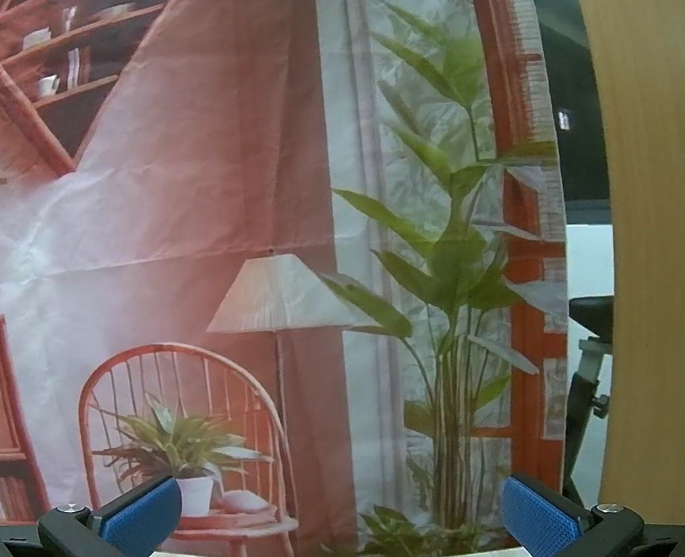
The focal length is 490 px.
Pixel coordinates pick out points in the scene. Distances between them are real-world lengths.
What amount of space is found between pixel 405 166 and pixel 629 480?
0.592 meters

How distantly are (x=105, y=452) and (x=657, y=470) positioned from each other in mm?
940

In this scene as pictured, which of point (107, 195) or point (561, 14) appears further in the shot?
point (561, 14)

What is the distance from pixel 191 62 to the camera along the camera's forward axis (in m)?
0.775

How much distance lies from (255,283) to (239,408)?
0.699 feet

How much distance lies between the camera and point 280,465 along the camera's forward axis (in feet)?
2.668

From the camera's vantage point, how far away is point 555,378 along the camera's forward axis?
0.785 metres

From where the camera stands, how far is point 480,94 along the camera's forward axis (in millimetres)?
770

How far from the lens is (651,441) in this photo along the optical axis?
0.559m

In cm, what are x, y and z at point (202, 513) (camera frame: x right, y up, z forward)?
(-26.4, -43.1, 81.9)

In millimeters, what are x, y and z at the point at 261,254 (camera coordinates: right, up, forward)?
(-130, 41, 790)

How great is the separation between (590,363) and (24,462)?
124.9 centimetres

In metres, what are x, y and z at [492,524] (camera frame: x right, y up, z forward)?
(0.279, -0.441, 0.790)

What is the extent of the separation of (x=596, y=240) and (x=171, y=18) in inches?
45.41

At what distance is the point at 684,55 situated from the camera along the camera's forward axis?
0.481 meters

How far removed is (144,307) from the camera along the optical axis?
2.627 feet

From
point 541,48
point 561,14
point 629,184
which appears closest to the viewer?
point 629,184

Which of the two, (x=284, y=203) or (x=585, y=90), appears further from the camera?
(x=585, y=90)

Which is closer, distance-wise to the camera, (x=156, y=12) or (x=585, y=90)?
(x=156, y=12)

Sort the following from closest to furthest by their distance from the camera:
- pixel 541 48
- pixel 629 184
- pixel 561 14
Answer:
pixel 629 184, pixel 541 48, pixel 561 14

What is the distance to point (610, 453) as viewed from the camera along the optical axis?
2.039ft

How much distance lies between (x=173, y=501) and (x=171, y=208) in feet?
2.423

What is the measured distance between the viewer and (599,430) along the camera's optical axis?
3.261 ft
